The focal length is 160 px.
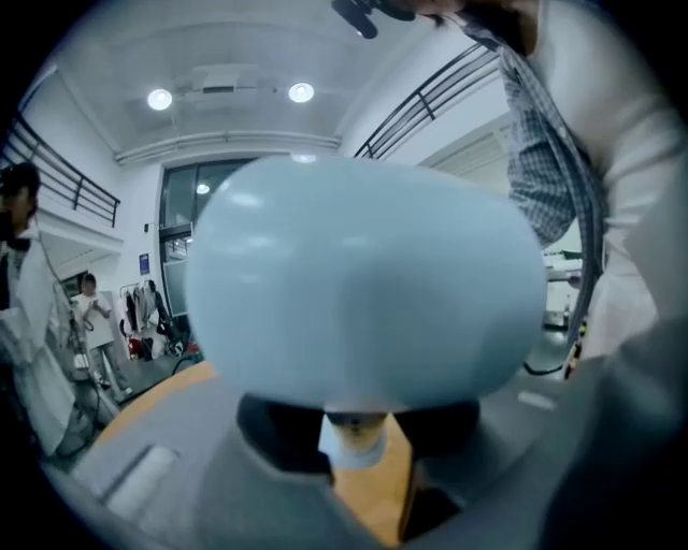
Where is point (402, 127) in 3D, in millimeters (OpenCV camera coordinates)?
(849, -2284, 1978)

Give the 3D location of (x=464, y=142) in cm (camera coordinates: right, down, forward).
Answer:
(150.1, -167.6, 148.0)

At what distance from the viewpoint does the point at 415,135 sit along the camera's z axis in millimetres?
1851

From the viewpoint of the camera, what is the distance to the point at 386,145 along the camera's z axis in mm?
2335

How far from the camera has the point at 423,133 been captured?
68.74 inches

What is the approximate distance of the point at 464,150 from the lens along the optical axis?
1.706 m

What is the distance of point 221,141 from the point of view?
2.487 metres

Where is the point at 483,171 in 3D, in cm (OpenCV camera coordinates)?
(207.1, -155.1, 182.1)

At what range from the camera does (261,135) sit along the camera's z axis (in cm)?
273.8

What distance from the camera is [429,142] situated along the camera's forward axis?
171.9 cm

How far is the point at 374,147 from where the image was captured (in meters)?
2.544

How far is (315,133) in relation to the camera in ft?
10.806
